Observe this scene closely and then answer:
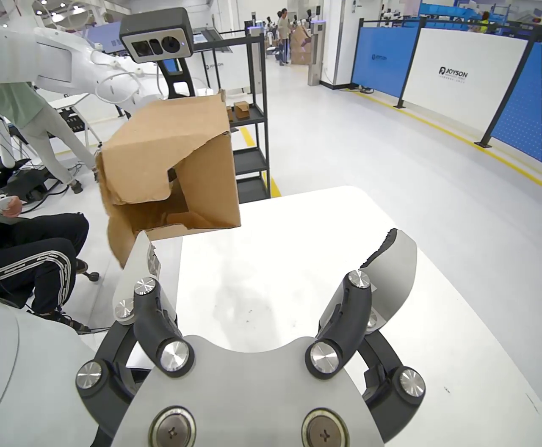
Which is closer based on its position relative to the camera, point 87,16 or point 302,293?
point 302,293

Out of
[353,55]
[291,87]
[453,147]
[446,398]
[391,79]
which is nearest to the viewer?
[446,398]

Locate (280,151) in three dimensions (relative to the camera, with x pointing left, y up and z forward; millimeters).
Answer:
(-284, 812, 2314)

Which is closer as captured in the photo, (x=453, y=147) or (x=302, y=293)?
(x=302, y=293)

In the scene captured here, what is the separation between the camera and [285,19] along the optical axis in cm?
412.7

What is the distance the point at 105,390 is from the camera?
2.45 inches

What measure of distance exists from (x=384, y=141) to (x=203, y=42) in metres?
2.243

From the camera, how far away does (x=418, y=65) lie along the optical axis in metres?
2.492

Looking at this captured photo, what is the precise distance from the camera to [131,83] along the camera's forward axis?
32.7cm

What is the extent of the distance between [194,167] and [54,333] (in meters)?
0.346

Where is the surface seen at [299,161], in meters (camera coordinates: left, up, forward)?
(-0.468, 0.646, 2.130)

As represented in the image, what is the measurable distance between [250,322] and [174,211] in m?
0.323

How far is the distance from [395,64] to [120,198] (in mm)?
4260

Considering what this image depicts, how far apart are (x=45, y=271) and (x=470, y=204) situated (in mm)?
2637

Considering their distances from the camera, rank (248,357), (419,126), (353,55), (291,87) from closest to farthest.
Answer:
(248,357) < (419,126) < (353,55) < (291,87)

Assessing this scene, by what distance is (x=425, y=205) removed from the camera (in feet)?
4.956

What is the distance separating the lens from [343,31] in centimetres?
313.8

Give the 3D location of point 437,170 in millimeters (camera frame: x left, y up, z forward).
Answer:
(-1758, 507, 1794)

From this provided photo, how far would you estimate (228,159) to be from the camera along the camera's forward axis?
0.477 ft

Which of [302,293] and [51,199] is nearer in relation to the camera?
[302,293]

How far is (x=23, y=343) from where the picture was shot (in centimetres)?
24.0

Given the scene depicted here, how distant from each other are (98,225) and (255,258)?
1.843m

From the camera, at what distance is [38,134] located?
67.19 inches
